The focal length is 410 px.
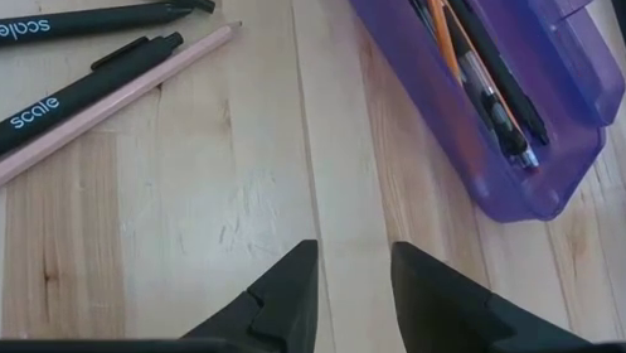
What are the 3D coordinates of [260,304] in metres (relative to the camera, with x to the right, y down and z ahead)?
(-0.009, 0.022, 0.069)

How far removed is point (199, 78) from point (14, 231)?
10.3 centimetres

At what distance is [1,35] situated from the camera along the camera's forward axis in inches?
6.32

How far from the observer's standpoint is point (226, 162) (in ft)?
0.66

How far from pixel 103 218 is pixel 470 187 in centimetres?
21.7

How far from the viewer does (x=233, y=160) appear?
7.95 inches

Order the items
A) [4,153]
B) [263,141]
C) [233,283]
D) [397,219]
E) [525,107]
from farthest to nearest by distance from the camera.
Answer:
[525,107]
[397,219]
[263,141]
[233,283]
[4,153]

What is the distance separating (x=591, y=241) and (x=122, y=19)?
37.6 centimetres

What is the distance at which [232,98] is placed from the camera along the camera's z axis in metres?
0.21

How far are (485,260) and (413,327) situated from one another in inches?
8.09

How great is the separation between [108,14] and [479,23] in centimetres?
26.4

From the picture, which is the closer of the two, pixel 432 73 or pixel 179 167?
pixel 179 167

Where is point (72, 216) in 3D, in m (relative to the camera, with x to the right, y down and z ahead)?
(-0.096, 0.016, 0.162)

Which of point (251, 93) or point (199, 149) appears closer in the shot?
point (199, 149)

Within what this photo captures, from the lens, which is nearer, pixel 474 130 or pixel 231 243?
pixel 231 243

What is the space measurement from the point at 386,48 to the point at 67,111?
0.18m

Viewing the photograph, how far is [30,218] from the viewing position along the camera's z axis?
15.5cm

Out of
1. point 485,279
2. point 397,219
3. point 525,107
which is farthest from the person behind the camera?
point 525,107

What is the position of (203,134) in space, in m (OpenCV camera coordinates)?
(-0.053, -0.020, 0.198)

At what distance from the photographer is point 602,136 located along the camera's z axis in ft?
1.02

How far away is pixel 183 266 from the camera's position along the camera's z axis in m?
0.18

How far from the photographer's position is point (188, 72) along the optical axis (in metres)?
0.20

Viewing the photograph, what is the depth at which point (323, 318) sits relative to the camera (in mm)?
202
